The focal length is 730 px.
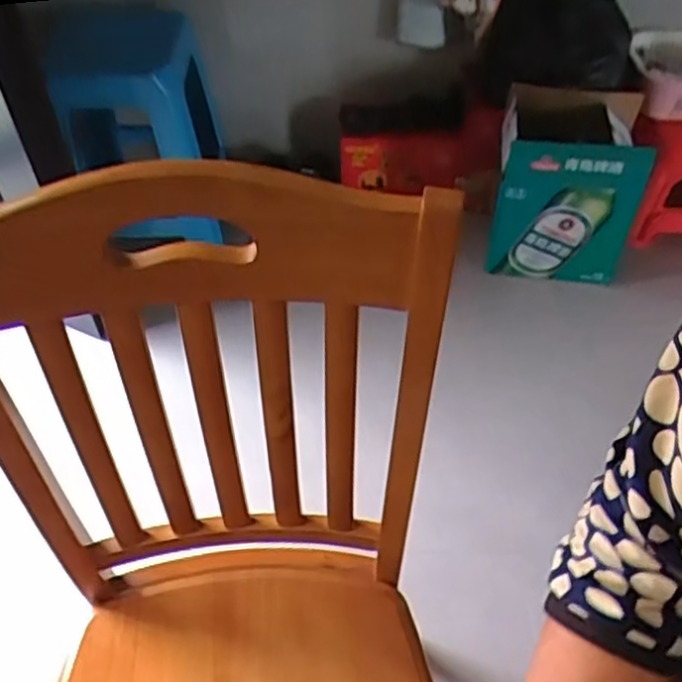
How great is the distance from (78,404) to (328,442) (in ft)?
0.771

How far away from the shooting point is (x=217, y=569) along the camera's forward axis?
82.2 centimetres

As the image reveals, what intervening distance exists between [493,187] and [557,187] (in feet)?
1.113

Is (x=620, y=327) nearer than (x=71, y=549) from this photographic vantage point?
No

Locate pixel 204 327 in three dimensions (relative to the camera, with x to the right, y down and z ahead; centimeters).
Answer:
(-11.4, -1.1, 60.9)

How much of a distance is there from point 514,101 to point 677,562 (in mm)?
1314

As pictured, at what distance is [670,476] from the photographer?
331 mm

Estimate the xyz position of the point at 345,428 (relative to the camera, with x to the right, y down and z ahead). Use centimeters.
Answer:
(0.4, 8.5, 70.8)

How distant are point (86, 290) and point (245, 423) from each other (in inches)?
8.70

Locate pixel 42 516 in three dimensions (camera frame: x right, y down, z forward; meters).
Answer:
(-0.288, 0.170, 0.703)

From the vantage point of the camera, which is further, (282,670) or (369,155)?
(369,155)

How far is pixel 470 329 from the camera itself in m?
1.586

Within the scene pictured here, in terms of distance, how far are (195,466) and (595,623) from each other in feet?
1.523

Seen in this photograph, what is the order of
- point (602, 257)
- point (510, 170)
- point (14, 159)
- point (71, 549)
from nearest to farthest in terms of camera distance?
point (71, 549), point (14, 159), point (510, 170), point (602, 257)

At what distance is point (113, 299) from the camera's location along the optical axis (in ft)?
1.873

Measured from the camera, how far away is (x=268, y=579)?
807mm

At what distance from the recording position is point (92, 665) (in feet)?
2.486

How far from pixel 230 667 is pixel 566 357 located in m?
1.158

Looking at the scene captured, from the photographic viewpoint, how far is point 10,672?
1.096 meters

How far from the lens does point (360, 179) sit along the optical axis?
1.818 meters

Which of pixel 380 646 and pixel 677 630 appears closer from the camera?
pixel 677 630

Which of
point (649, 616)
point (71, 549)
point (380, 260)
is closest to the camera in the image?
point (649, 616)

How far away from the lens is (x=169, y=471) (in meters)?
0.725
